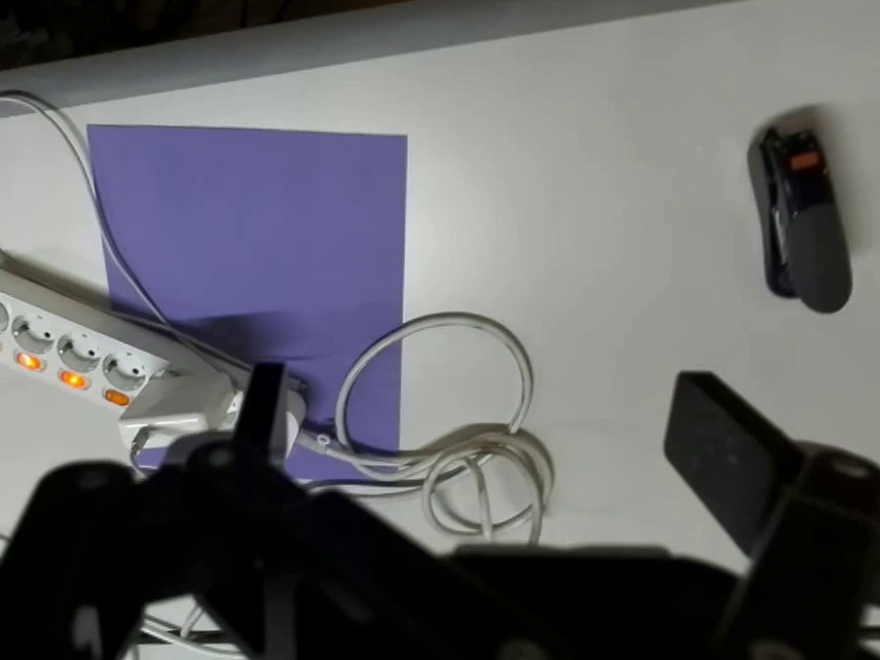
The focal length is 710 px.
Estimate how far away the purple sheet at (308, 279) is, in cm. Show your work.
Actual span ≈ 23.0 cm
Opposite edges: (136, 274), (403, 282)
Span in pixels = √((403 - 136)² + (282 - 274)²) = 267 px
Depth = focal length · actual span / span in pixels = 710 · 23.0 / 267 = 61.2 cm
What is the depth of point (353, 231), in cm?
57.8
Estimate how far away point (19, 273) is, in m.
0.638
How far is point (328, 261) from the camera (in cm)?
59.1
